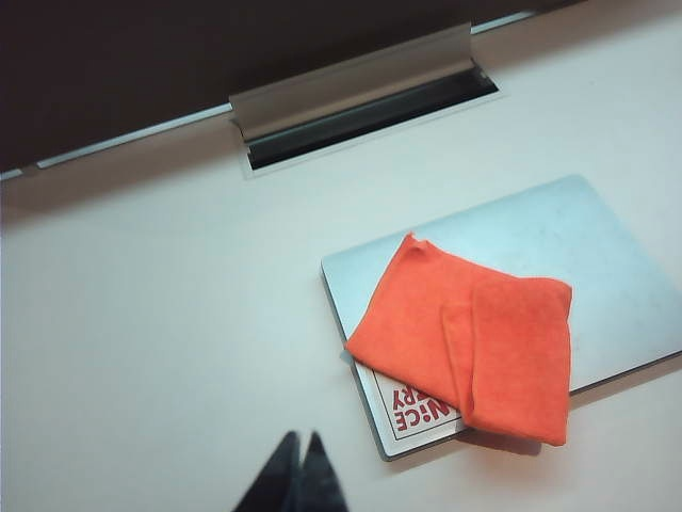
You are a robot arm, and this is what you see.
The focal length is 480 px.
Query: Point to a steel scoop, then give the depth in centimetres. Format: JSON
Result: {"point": null, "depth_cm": null}
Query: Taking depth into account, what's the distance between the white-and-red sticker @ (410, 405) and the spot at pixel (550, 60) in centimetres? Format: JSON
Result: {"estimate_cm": 57.4}
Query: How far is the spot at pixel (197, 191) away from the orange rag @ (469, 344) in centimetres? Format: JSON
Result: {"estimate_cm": 42.1}
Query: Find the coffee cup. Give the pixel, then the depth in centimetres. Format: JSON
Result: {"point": null, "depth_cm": null}
